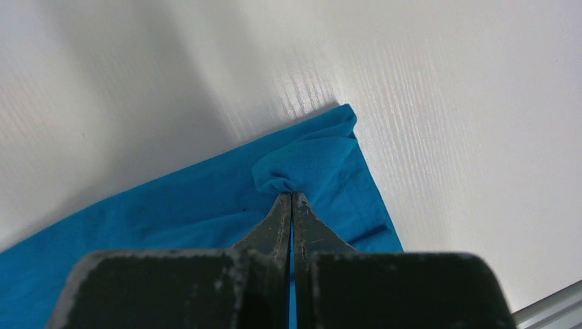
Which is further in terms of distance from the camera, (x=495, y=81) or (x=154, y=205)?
(x=495, y=81)

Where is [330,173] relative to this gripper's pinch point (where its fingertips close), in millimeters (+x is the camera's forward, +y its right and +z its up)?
(61, 27, 12)

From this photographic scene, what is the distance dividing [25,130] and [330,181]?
208 millimetres

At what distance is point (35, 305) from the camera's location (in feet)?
0.679

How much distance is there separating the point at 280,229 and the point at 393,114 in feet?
0.556

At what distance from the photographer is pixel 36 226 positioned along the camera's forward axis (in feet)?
0.669

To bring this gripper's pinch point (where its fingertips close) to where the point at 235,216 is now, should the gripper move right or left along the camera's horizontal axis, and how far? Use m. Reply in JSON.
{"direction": "left", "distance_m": 0.041}

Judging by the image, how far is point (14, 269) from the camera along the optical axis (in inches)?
7.93

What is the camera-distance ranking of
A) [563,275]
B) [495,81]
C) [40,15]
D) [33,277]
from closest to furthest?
[40,15]
[33,277]
[495,81]
[563,275]

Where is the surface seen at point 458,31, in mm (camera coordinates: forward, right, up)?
(225, 127, 104)

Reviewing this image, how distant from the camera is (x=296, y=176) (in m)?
0.204

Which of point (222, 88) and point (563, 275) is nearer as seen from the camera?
point (222, 88)

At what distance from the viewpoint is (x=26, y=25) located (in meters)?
0.179

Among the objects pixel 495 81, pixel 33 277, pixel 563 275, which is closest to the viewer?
pixel 33 277

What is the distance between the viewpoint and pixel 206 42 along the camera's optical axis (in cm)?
19.7

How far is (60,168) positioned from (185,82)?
10.3cm

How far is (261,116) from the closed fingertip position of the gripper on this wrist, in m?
0.086

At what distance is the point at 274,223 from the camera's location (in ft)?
0.331

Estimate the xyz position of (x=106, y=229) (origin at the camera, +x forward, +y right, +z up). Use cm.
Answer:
(20.4, -13.1, -4.5)

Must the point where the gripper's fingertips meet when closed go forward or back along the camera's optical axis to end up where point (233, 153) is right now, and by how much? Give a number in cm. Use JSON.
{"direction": "forward", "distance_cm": 6.2}

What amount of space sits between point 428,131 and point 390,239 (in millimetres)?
93

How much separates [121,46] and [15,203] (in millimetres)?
129

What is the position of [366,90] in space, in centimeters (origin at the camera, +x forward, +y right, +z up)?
(22.3, 5.5, 5.7)

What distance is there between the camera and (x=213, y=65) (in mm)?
201

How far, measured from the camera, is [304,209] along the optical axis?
4.57 inches

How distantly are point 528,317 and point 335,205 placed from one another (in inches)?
10.07
